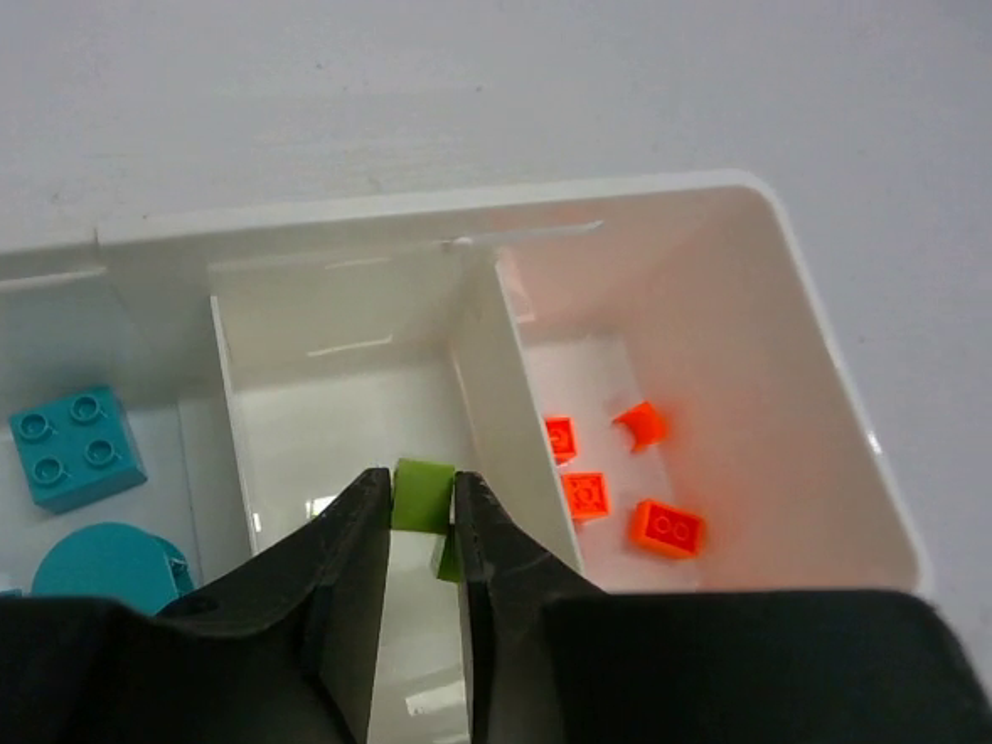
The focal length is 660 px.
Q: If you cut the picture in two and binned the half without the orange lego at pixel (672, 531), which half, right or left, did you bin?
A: left
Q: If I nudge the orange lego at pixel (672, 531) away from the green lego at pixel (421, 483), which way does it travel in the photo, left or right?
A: right
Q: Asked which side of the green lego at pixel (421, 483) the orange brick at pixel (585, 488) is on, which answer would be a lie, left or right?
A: left
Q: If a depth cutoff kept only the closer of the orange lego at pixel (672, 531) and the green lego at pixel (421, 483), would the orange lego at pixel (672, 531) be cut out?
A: yes
